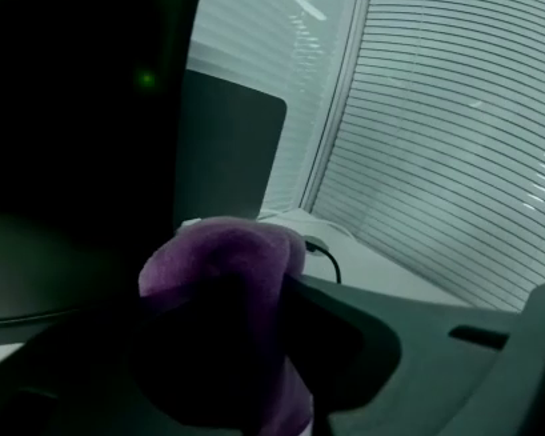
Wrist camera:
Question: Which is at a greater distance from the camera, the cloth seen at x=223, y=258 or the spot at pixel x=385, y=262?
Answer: The spot at pixel x=385, y=262.

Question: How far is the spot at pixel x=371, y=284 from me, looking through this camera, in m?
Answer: Around 0.355m.

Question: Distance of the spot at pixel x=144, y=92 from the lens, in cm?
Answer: 6.0cm.

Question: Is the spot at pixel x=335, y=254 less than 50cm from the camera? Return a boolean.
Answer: True

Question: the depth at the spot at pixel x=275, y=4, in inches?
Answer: 8.9in, roughly.

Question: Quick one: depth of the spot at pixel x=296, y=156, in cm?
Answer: About 47.4cm.

